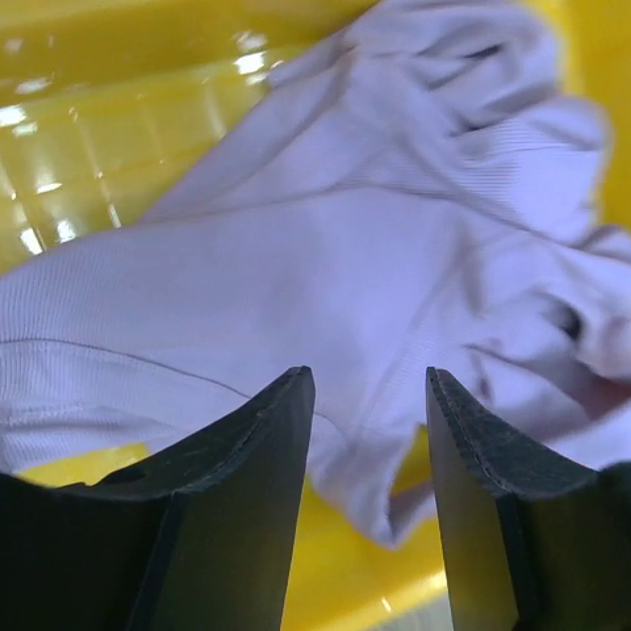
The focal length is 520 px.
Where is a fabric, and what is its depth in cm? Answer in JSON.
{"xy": [389, 224], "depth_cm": 22.4}
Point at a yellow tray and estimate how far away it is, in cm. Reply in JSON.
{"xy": [97, 99], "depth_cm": 19.6}
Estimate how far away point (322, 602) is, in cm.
21.4
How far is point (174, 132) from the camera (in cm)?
20.5
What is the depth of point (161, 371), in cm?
20.6
